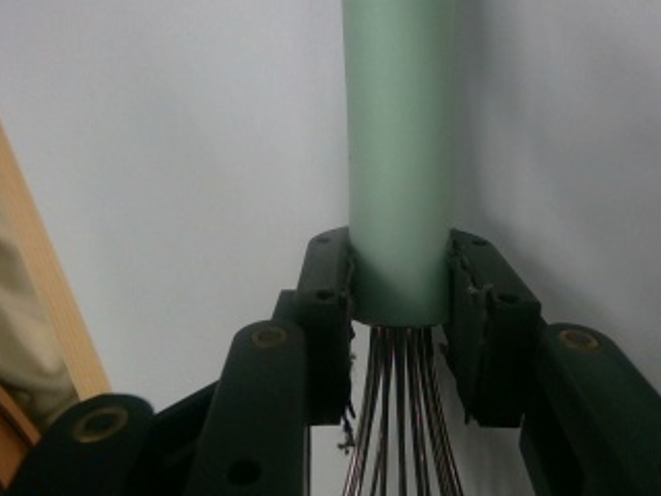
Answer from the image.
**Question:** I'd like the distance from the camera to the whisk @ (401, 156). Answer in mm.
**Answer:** Approx. 87 mm.

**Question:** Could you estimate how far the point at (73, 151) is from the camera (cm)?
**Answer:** Approx. 16.6 cm.

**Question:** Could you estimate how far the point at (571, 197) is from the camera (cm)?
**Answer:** Approx. 11.4 cm.

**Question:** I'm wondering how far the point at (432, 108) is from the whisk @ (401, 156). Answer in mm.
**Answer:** Approx. 11 mm.

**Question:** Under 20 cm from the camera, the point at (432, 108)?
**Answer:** Yep.

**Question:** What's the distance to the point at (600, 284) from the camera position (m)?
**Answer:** Approx. 0.111 m.

